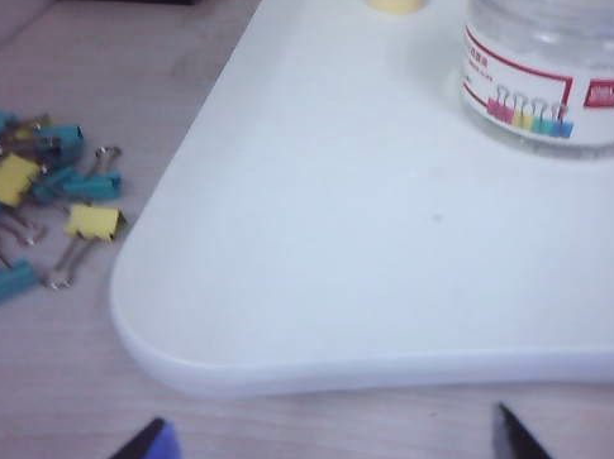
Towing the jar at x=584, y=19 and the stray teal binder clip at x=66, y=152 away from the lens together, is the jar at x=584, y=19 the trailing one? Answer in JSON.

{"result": "yes"}

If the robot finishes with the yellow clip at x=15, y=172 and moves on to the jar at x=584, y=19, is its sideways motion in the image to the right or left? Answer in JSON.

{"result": "right"}

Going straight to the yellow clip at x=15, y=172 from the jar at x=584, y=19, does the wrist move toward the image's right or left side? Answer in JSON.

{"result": "left"}

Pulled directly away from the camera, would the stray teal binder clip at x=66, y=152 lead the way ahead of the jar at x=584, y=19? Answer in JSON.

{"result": "yes"}

